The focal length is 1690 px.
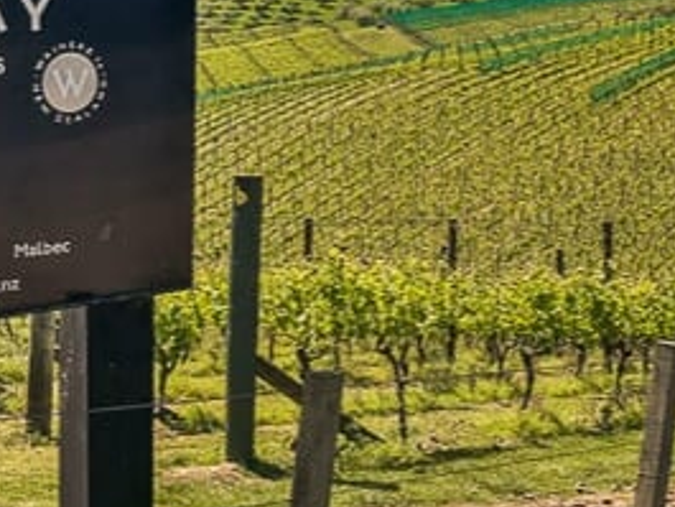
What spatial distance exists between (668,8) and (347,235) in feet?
134

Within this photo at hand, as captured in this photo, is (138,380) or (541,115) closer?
(138,380)

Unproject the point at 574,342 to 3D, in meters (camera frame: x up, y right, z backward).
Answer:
(-0.88, 2.35, -16.71)

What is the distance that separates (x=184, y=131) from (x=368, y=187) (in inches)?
1238

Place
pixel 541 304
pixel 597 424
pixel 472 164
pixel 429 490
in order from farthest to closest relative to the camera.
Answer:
pixel 472 164 → pixel 541 304 → pixel 597 424 → pixel 429 490

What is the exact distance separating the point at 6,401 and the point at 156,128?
8419mm

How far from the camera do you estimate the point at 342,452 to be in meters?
10.4

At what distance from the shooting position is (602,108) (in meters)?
43.9

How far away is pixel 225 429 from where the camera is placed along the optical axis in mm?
10349

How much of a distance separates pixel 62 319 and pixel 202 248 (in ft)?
81.2

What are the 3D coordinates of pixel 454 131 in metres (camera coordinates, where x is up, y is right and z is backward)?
(2.99, 2.87, -41.15)

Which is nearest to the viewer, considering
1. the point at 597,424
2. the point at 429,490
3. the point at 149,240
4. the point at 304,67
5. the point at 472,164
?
the point at 149,240

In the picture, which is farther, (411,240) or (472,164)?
(472,164)

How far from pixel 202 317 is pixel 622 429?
429cm

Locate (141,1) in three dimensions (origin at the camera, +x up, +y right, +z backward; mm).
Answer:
(562, -436, -3773)

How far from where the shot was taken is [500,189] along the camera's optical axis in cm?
3487

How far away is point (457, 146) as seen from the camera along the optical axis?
39297 millimetres

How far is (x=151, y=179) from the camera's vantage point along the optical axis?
3837 mm

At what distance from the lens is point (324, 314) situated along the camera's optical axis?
49.5ft

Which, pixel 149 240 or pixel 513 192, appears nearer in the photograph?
pixel 149 240

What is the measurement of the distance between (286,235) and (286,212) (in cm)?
281

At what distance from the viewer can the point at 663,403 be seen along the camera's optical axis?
415 cm

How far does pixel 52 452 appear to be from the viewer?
9819mm
